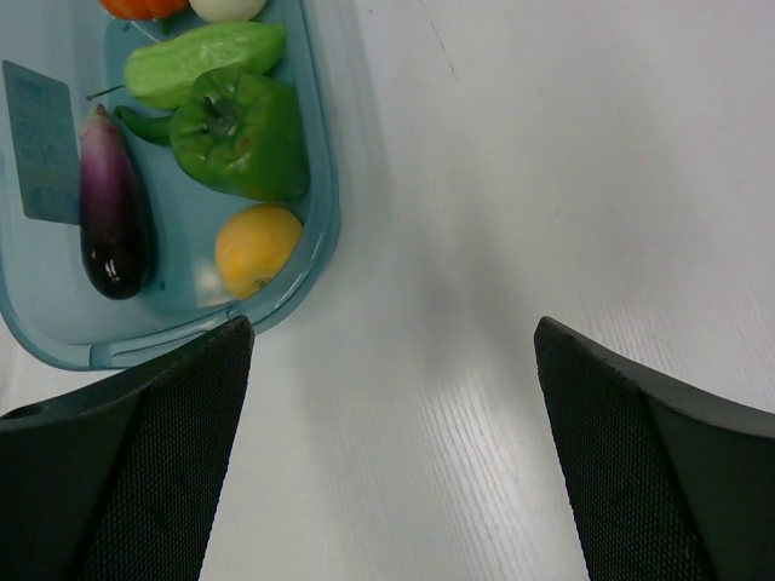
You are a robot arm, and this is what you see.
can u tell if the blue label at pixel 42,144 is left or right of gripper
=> Left.
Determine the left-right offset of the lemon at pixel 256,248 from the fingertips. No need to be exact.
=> Left by 83 mm.
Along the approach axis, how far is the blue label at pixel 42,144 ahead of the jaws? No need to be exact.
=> 235 mm.
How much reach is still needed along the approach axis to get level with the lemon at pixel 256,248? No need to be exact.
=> 125 mm.
